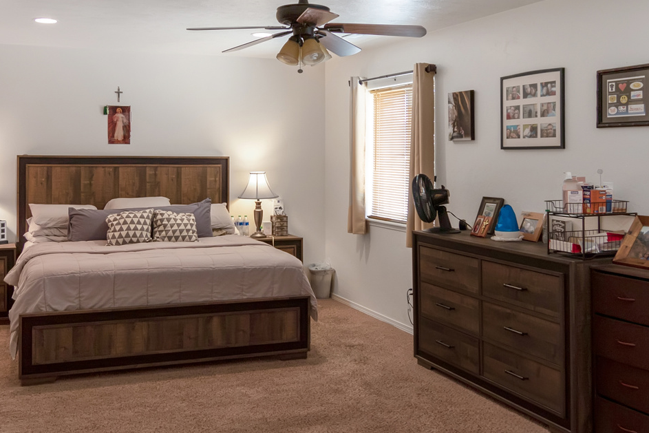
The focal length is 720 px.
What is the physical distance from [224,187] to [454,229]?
256 cm

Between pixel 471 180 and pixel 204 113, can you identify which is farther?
pixel 204 113

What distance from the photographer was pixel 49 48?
20.2 feet

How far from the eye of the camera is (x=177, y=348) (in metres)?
4.79

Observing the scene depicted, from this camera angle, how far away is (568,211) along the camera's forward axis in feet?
12.9

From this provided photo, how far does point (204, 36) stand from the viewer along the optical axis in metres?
5.70

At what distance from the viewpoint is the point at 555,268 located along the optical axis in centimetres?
374

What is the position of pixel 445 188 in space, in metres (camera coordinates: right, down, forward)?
(0.84, -0.21, 5.13)

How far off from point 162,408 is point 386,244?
275cm

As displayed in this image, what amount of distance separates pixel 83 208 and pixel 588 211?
3.97 metres

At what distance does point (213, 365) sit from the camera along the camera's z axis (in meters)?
4.93

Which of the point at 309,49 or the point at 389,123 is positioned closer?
the point at 309,49

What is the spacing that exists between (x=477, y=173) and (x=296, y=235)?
8.08ft

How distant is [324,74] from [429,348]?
3.40 m

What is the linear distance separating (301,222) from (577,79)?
3551 millimetres

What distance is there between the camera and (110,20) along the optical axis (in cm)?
495

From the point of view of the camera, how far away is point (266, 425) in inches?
152

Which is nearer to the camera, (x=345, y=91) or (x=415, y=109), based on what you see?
(x=415, y=109)

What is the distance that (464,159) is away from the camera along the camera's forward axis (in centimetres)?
528

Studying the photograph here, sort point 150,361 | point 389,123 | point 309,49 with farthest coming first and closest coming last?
point 389,123 > point 150,361 > point 309,49

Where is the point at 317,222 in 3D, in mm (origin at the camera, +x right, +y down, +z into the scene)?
(-86, 56, 7373)

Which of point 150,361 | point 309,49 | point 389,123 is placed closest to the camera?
point 309,49

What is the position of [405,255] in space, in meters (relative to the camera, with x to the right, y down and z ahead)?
(0.65, 0.31, 5.97)
